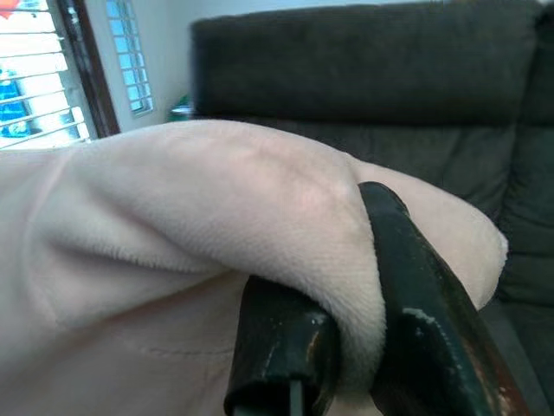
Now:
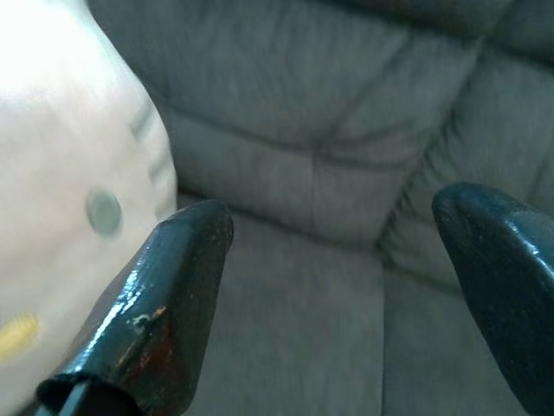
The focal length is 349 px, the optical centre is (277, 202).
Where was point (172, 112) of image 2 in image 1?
hidden
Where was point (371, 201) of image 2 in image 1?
hidden
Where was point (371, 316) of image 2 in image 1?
[507, 337]
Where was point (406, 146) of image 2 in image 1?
[485, 202]
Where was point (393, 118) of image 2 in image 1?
[469, 185]
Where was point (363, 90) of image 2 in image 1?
[441, 173]
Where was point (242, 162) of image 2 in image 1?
hidden
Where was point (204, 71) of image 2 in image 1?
hidden
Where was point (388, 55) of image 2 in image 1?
[451, 147]
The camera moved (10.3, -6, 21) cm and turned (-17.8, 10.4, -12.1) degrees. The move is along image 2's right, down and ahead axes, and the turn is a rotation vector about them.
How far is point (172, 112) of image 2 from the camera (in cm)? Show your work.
Match in image 1: hidden, so can't triangulate
Depth ≈ 48.3 cm
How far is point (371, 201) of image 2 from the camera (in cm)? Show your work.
Match in image 1: hidden, so can't triangulate
Depth ≈ 50.5 cm
